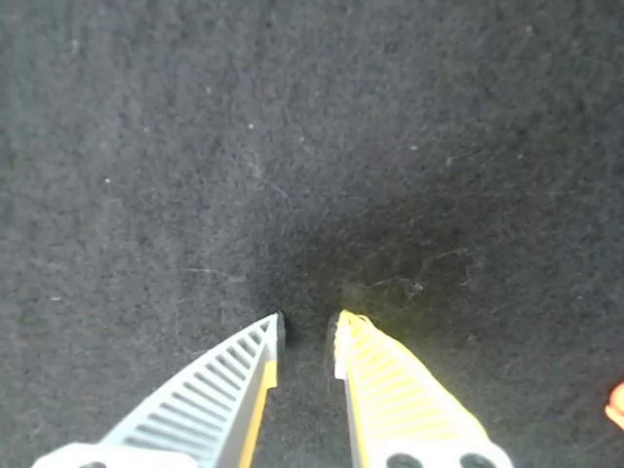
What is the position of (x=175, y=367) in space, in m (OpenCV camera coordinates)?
(-0.042, 0.046, 0.148)

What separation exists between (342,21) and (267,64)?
2.0 cm

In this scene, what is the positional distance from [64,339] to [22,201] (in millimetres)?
50

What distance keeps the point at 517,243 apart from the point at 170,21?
0.11m

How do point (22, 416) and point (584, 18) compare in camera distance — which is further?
point (22, 416)

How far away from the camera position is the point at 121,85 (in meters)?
0.11

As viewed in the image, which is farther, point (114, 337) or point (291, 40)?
point (114, 337)

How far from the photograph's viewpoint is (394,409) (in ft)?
0.27

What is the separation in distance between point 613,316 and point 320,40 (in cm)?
11.6

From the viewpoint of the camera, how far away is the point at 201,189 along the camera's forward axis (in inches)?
4.78

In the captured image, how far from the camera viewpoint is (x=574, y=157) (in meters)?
0.11

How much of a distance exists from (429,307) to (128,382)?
0.10 meters

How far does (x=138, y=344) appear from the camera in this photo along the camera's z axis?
147mm

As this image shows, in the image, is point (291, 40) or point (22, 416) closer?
point (291, 40)

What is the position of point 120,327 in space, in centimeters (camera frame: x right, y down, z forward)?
(-5.9, 3.2, 14.4)

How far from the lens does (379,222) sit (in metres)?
0.12

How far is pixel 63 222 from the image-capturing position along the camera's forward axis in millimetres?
129

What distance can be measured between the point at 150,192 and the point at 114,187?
0.033ft

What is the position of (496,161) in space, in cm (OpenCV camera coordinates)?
(5.0, -1.7, 11.3)

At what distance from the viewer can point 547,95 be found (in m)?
0.10

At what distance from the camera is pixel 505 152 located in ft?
0.37
